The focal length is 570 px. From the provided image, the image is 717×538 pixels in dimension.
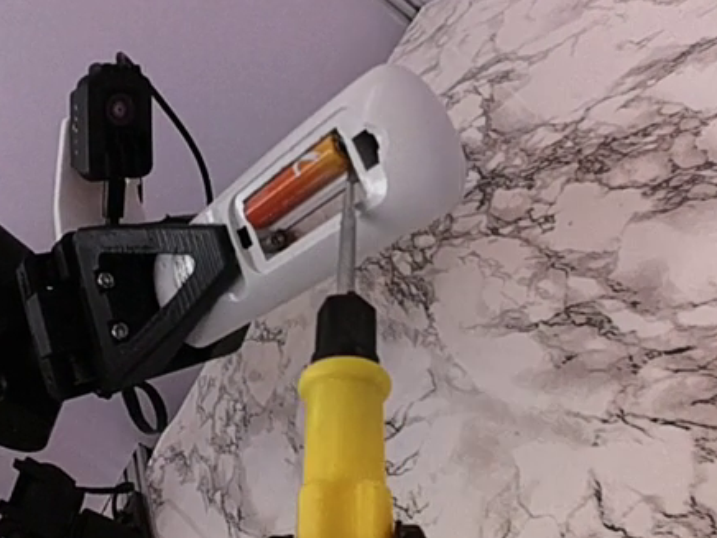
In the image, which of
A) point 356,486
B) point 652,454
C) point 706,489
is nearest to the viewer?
point 356,486

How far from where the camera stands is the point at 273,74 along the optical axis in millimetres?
732

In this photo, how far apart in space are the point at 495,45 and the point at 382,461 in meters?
0.443

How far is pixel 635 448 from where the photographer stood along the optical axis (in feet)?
0.592

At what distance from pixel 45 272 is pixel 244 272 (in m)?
0.101

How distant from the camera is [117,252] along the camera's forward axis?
20.6 centimetres

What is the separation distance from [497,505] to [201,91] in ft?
2.086

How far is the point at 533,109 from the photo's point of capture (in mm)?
357

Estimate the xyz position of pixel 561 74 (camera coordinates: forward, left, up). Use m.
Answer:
(0.349, -0.137, 0.129)

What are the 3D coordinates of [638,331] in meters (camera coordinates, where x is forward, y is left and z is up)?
(0.206, -0.111, -0.025)

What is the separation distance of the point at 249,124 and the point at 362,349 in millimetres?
662

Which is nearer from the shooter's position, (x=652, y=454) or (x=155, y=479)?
(x=652, y=454)

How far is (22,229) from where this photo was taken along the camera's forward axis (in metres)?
0.609

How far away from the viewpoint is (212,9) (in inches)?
27.16

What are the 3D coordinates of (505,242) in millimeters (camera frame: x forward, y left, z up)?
(310, -82, 15)

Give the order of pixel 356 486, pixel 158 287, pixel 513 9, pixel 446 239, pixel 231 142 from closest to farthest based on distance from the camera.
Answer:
pixel 356 486, pixel 158 287, pixel 446 239, pixel 513 9, pixel 231 142

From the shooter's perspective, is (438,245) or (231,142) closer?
(438,245)

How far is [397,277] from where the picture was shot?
390mm

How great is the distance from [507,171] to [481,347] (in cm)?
12.3

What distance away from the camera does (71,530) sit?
1.445 ft

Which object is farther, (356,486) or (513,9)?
(513,9)

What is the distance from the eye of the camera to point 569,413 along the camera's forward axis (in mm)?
214

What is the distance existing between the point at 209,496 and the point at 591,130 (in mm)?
397
